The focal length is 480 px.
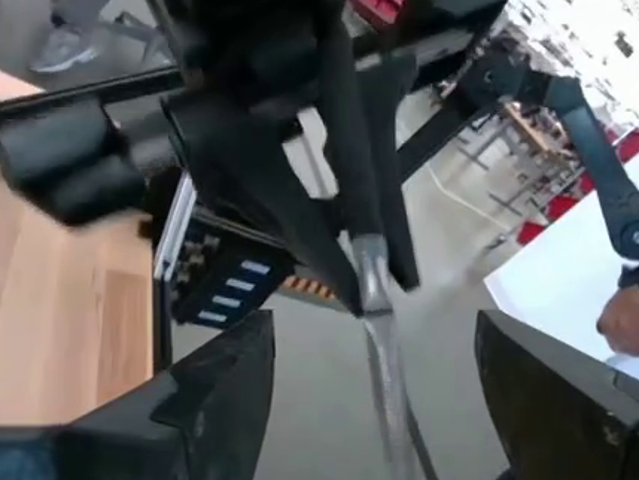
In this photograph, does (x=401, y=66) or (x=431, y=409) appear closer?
(x=401, y=66)

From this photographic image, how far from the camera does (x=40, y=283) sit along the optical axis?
18.52 inches

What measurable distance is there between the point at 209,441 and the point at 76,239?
20.88 inches

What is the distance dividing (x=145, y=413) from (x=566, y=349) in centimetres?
6.9

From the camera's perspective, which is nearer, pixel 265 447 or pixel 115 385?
pixel 115 385

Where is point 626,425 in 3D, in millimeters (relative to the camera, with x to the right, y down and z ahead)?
(38, 23, 58)

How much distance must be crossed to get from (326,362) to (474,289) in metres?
1.879

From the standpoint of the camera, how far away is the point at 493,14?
184mm

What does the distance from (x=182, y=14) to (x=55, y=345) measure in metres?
0.376

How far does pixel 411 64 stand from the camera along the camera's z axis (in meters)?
0.184

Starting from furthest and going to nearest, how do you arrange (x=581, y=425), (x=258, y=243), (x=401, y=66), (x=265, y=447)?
1. (x=265, y=447)
2. (x=258, y=243)
3. (x=401, y=66)
4. (x=581, y=425)

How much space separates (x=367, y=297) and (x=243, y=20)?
0.322ft

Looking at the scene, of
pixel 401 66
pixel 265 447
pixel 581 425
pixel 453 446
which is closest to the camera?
pixel 581 425

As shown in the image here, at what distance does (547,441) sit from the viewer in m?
0.075

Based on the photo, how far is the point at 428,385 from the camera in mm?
2269

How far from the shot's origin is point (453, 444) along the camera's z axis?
2062mm

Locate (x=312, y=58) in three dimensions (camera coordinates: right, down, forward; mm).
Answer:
(-2, -61, 165)

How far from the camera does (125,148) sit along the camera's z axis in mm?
162

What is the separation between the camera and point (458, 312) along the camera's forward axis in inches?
120.07

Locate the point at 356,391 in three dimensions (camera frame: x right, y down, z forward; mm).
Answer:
(152, 612, 1940)

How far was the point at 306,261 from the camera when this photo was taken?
164mm

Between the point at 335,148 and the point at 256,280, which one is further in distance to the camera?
the point at 256,280

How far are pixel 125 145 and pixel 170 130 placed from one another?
17 mm
